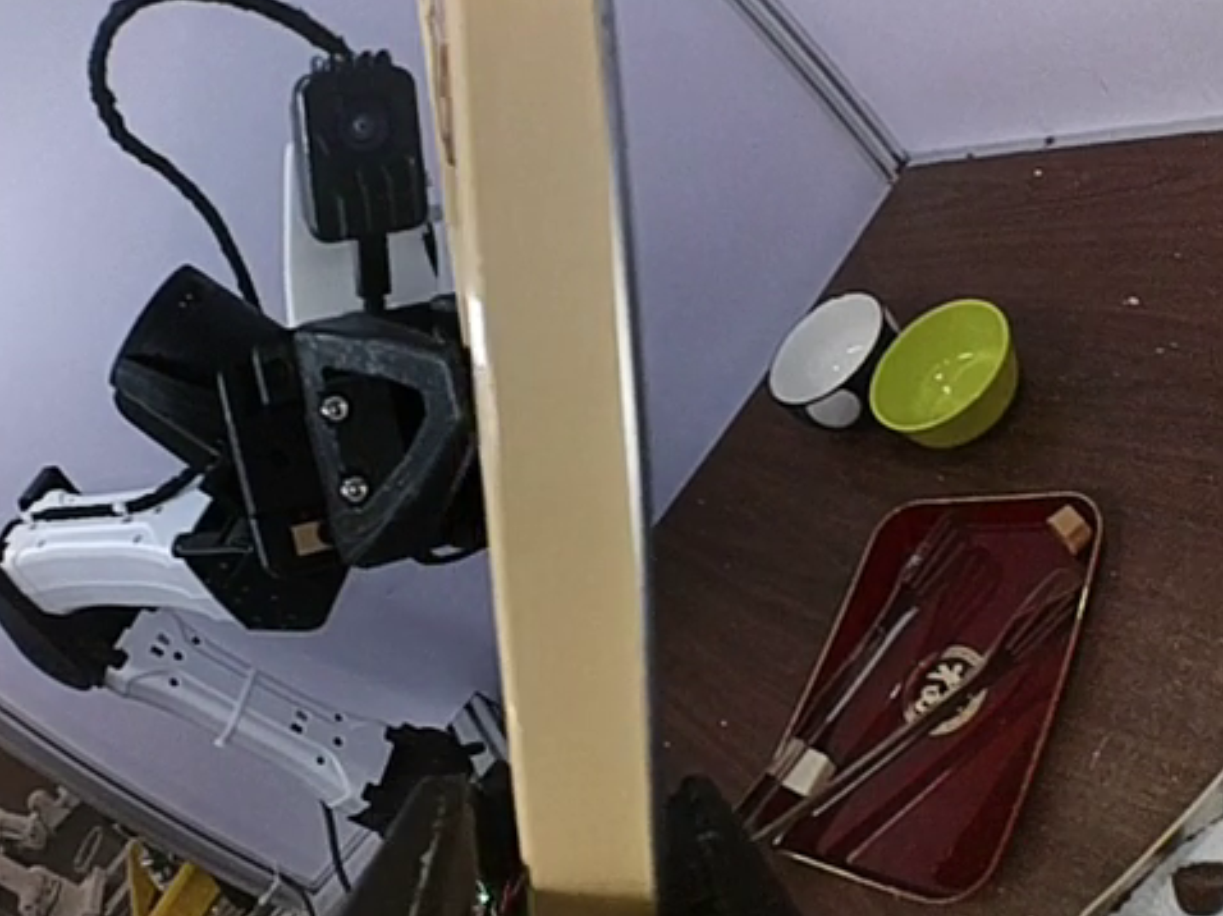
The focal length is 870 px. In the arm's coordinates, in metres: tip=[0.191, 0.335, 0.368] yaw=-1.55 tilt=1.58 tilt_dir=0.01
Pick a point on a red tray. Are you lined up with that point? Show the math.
Red tray: at (927, 827)
Going straight down, the gripper lands: below the image
Gap right in the image ≈ -0.070 m
Gap up in the image ≈ 0.188 m
Image right, in the arm's axes = (cos(yaw), sin(yaw)) = (cos(-1.55), sin(-1.55)) = (0.021, -1.000)
Image up, in the arm's axes = (-sin(yaw), cos(yaw)) = (1.000, 0.021)
Move = gap right · image right + gap up · image up = -0.070 · (0.021, -1.000) + 0.188 · (1.000, 0.021) = (0.187, 0.074) m
Goal = tip + move = (0.191, 0.335) + (0.187, 0.074) = (0.378, 0.409) m
Length of the move = √(0.187² + 0.074²) = 0.201 m
Lined up (within 0.02 m)? 0.201 ≥ 0.02, so no
